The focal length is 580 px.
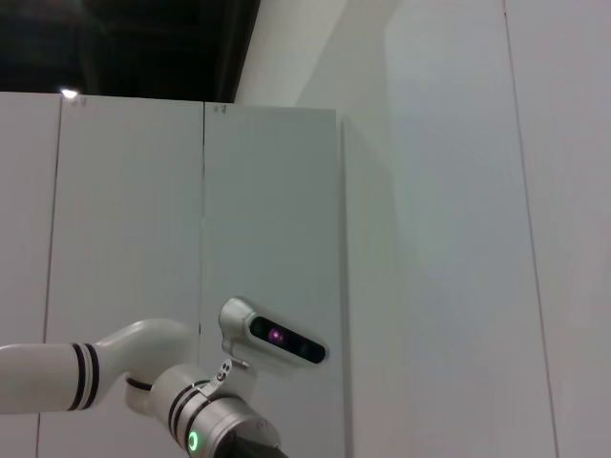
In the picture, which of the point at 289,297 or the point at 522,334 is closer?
the point at 522,334

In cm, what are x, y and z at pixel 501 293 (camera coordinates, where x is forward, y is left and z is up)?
(76.0, -24.8, -8.2)

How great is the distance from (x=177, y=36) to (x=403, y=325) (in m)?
2.96

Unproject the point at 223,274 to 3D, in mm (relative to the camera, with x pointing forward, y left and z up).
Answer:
(1355, 207, -102)

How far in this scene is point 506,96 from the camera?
74.9 cm

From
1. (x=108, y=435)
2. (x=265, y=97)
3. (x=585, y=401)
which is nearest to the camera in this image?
(x=585, y=401)

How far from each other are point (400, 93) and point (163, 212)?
61.5 cm

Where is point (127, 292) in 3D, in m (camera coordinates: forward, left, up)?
(1.317, 0.418, -0.140)

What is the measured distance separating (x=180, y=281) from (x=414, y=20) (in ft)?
2.48

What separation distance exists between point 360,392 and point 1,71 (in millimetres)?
3364

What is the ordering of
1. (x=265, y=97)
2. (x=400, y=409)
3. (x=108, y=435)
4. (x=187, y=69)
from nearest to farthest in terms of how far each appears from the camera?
(x=400, y=409) → (x=108, y=435) → (x=265, y=97) → (x=187, y=69)

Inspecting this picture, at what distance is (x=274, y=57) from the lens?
2095mm

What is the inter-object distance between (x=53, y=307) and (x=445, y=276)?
0.87m

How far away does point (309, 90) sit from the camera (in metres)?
1.65

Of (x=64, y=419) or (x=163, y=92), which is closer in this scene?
(x=64, y=419)

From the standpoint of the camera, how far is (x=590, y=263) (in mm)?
611

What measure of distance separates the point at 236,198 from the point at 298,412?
0.52 m

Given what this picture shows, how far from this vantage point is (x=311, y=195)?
140.5 centimetres

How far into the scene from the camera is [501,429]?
2.497 ft

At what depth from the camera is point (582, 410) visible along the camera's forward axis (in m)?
0.62

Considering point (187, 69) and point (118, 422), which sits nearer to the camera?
point (118, 422)

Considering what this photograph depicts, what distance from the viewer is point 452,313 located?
88.5 centimetres

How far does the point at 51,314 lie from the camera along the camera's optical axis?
128.6 centimetres
